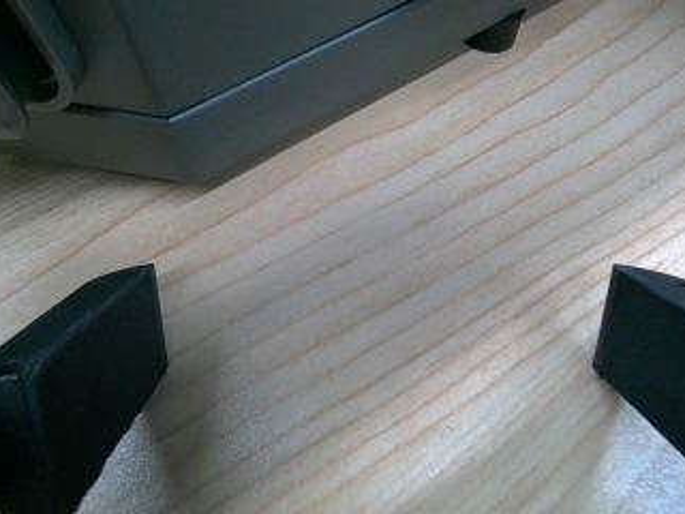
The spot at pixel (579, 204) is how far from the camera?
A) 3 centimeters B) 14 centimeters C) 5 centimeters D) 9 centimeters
B) 14 centimeters

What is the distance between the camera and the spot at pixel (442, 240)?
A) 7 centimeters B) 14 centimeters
B) 14 centimeters

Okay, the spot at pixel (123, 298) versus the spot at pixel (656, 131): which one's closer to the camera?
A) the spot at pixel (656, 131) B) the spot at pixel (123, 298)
B) the spot at pixel (123, 298)

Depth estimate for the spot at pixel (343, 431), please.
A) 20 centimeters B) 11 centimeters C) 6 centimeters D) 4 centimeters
B) 11 centimeters

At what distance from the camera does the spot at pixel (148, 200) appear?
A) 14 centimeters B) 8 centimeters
A) 14 centimeters

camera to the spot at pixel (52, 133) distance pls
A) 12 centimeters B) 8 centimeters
A) 12 centimeters

